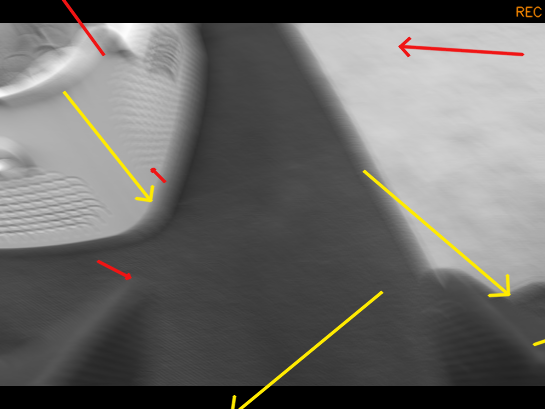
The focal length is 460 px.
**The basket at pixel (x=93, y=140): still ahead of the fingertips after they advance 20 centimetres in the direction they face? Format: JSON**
{"answer": true}

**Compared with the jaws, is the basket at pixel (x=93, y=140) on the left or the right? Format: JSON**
{"answer": "left"}

